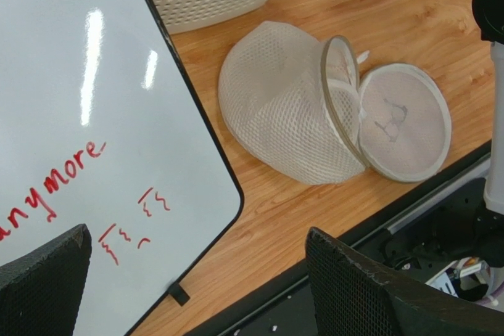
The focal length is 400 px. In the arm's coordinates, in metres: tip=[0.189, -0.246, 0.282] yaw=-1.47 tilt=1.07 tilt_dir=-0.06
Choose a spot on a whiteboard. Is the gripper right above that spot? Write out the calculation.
Whiteboard: pixel (19, 83)
Where the gripper would land: (133, 244)
Offset right in the image ≈ -0.085 m
Offset up in the image ≈ 0.096 m
Image right, in the arm's axes = (cos(yaw), sin(yaw)) = (cos(-1.47), sin(-1.47)) = (0.101, -0.995)
Image up, in the arm's axes = (-sin(yaw), cos(yaw)) = (0.995, 0.101)
Move = offset right × image right + offset up × image up = -0.085 × (0.101, -0.995) + 0.096 × (0.995, 0.101) = (0.087, 0.094) m
Target = tip + move = (0.189, -0.246) + (0.087, 0.094) = (0.276, -0.152) m
Length of the move = √(0.087² + 0.094²) = 0.128 m
Lined up (within 0.02 m)? 0.128 ≥ 0.02, so no
